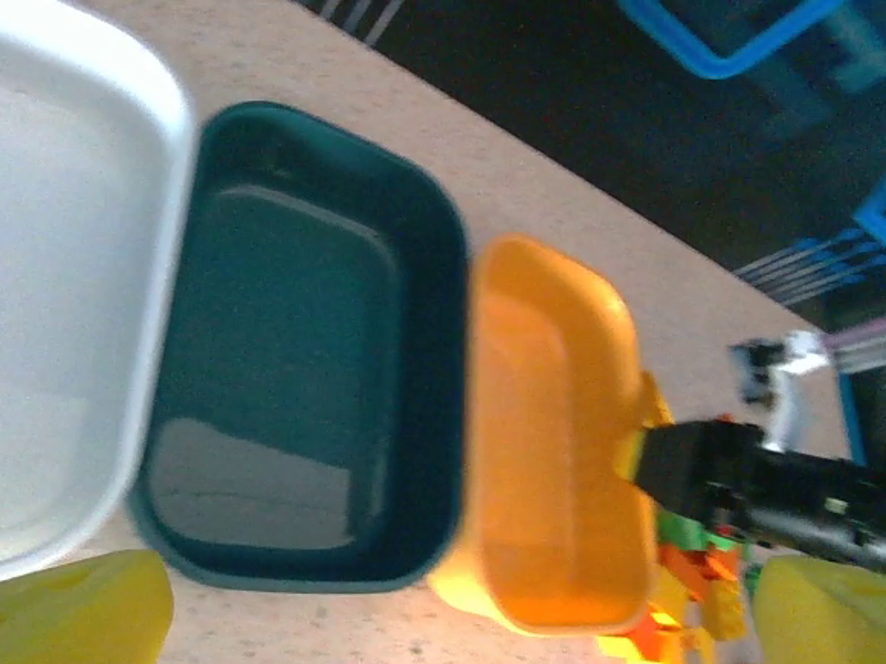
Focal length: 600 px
Does the TCP fall short of the teal container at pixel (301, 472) after 0.08 m along its heading?
=> Yes
gripper has to go left to reach the teal container?
=> Yes
